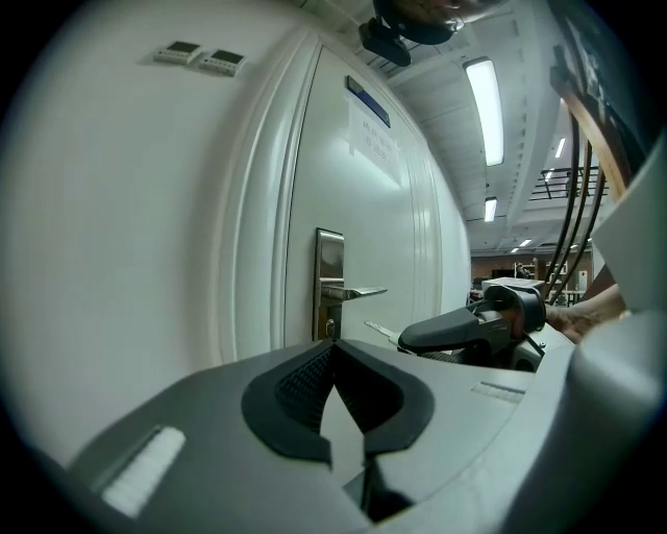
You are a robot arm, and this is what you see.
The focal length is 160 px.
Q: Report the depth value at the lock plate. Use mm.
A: 306
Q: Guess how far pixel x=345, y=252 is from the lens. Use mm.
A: 350
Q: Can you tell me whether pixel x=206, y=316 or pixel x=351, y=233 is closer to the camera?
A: pixel x=206, y=316
